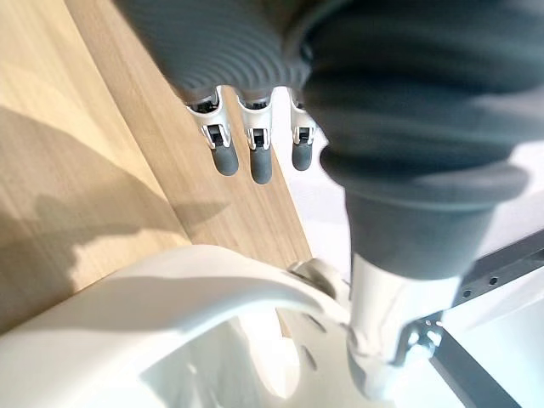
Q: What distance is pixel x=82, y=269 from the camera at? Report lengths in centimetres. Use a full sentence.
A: The distance between the lens and pixel x=82, y=269 is 7.2 centimetres.
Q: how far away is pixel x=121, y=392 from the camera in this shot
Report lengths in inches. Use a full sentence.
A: Measured from the camera, pixel x=121, y=392 is 2.6 inches away.
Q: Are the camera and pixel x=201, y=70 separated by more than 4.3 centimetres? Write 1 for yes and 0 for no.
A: 1
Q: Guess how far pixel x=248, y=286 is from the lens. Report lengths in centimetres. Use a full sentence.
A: From the lens, pixel x=248, y=286 is about 7.1 centimetres away.
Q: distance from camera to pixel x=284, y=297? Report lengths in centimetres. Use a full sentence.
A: The z-distance from the camera to pixel x=284, y=297 is 7.1 centimetres.
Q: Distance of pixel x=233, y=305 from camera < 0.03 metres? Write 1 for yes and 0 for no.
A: 0
